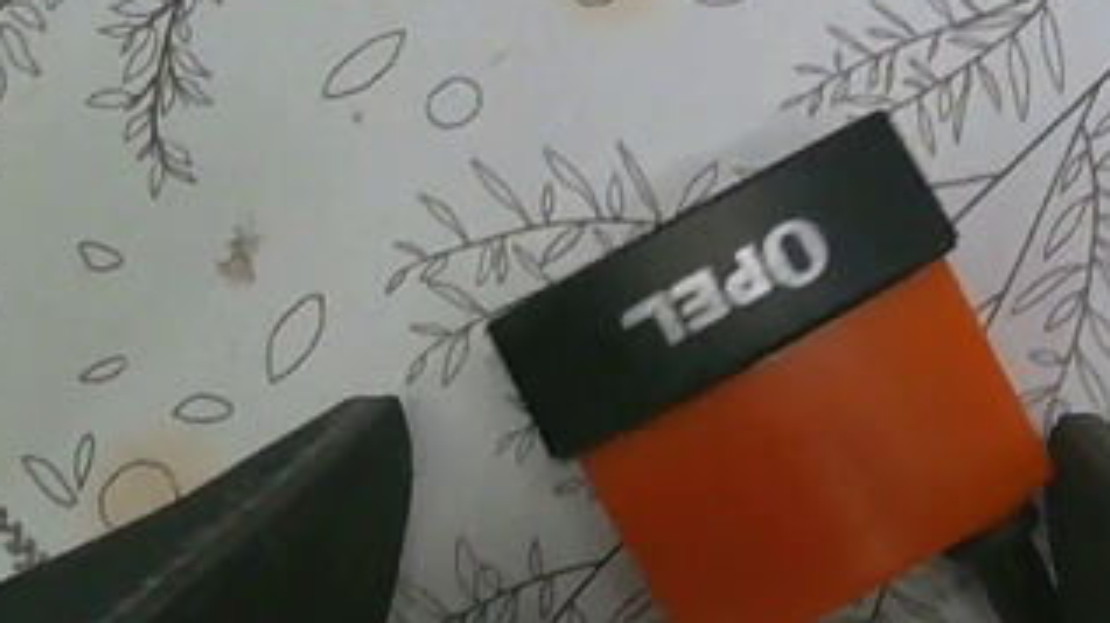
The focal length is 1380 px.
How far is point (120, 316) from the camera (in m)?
0.153
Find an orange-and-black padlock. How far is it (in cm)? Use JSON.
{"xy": [775, 386], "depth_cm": 13.2}
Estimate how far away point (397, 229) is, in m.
0.155
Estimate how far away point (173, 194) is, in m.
0.155
